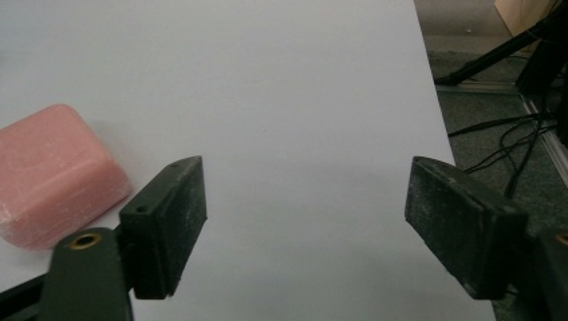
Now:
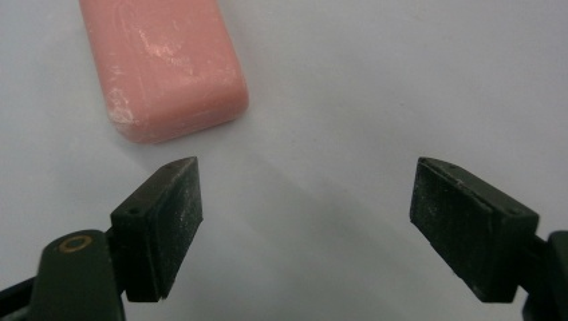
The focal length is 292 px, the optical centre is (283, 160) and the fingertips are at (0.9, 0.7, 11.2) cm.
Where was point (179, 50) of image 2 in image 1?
[51, 157]
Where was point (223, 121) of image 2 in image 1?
[109, 198]
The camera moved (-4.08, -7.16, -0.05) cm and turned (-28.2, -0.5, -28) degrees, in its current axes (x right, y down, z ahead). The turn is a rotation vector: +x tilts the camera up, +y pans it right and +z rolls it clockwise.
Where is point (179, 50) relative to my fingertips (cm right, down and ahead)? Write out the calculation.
Match in image 1: (51, 157)
Lens distortion: small
With the camera's turn undone = (51, 157) rotated by (28.2, 0.5, 28) degrees = (71, -141)
Disparity in y = -141 - 50 = -191 px
Pixels from centre = -141 - 160 = -301 px
Depth = (focal length * move down - pixels from centre * move ahead) / disparity = (292 * (-7.16) - (-301) * (-0.05)) / (-191) = (-2090.72 - 15.05) / (-191) = -2105.77 / (-191) = 11.0 cm
Right of the camera = (x - centre x) * depth / focal length = (179 - 283) * 11.0 / 292 = -3.9 cm
Down from the camera = (y - centre y) * depth / focal length = (50 - 160) * 11.0 / 292 = -4.1 cm
Offset = (right, down, depth) - fingertips = (-3.9, -4.1, 11.0) - (0.9, 0.7, 11.2) = (-4.8, -4.8, -0.2) cm
If I closed now, would that point be between the fingertips? no
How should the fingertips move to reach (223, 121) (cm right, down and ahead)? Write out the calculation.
Match in image 1: (109, 198)
Lens distortion: small
With the camera's turn undone = (109, 198) rotated by (28.2, 0.5, 28) degrees = (129, -46)
Disparity in y = -46 - 121 = -167 px
Pixels from centre = -46 - 160 = -206 px
Depth = (focal length * move down - pixels from centre * move ahead) / disparity = (292 * (-7.16) - (-206) * (-0.05)) / (-167) = (-2090.72 - 10.3) / (-167) = -2101.02 / (-167) = 12.6 cm
Right of the camera = (x - centre x) * depth / focal length = (223 - 283) * 12.6 / 292 = -2.6 cm
Down from the camera = (y - centre y) * depth / focal length = (121 - 160) * 12.6 / 292 = -1.7 cm
Offset = (right, down, depth) - fingertips = (-2.6, -1.7, 12.6) - (0.9, 0.7, 11.2) = (-3.5, -2.4, 1.4) cm
If I closed now, would that point be between the fingertips? no
